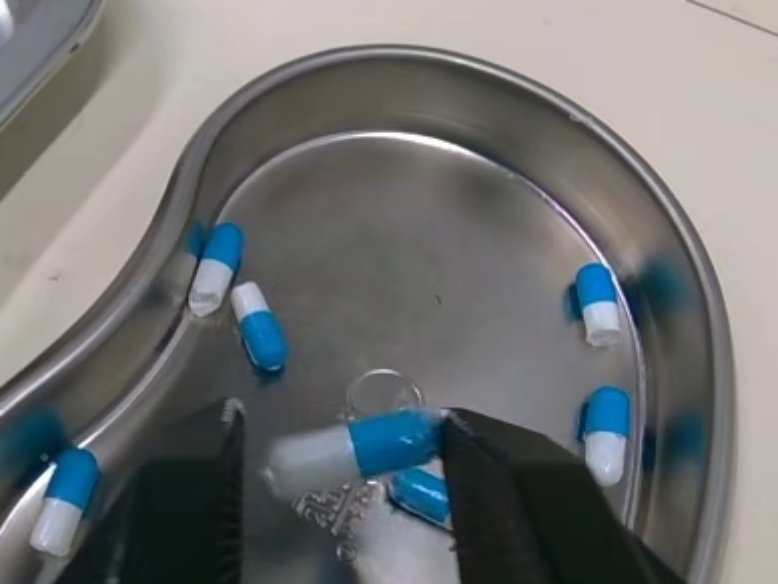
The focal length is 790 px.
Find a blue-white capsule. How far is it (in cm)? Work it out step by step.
Pixel: (261, 328)
Edge pixels: (242, 286), (276, 372)
Apparent span = √((276 - 242)² + (372 - 286)²) = 92 px
True span ≈ 1.9 cm
Depth = focal length × true span / apparent span = 790 × 1.9 / 92 = 16.3 cm
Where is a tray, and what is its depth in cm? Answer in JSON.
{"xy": [422, 197], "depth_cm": 18.3}
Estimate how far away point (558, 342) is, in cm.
17.0
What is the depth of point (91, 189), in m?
0.18
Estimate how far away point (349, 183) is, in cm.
18.0
